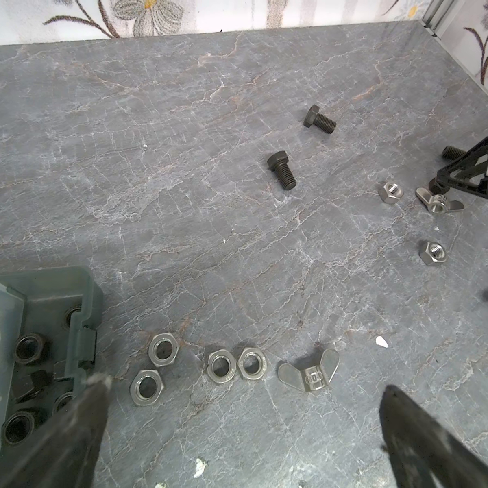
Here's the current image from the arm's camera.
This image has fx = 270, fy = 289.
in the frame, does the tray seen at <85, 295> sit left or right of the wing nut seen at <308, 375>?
left
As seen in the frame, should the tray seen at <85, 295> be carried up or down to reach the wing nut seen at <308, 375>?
down
